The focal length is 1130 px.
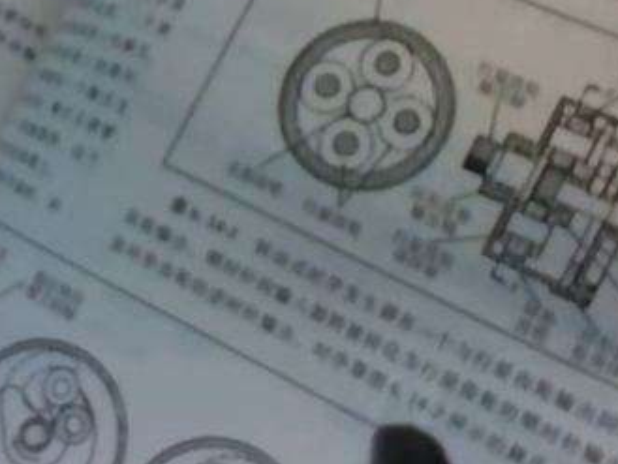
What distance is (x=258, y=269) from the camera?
0.173m

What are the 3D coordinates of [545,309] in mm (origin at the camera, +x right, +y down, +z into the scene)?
(33, 11, 162)

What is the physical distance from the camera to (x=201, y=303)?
174 mm

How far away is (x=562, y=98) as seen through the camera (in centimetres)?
16.8

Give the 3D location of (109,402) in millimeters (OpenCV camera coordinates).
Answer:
(-31, 27, 175)

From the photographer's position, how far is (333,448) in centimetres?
16.5

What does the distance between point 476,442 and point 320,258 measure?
3.5 cm

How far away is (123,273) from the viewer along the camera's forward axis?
0.178 meters

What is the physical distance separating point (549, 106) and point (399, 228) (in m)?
0.028

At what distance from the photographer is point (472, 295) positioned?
165mm

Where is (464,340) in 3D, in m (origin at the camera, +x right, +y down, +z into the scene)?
(0.022, 0.016, 0.164)

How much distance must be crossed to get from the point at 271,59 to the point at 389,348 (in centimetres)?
5.0

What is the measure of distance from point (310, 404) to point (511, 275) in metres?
0.035

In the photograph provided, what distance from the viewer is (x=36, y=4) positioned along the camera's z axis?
20.7 centimetres

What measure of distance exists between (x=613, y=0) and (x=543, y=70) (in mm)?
14

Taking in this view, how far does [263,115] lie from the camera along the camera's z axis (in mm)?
178

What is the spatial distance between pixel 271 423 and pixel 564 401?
0.137 feet

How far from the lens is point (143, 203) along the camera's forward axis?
180mm
